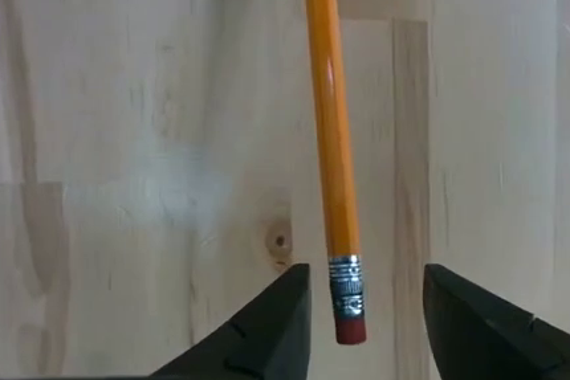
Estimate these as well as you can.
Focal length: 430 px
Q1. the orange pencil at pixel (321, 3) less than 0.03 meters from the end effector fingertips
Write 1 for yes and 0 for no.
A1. 0

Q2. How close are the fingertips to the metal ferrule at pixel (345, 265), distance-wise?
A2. 23 millimeters

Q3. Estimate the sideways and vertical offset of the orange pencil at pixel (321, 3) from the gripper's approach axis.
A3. left: 14 millimeters, up: 64 millimeters

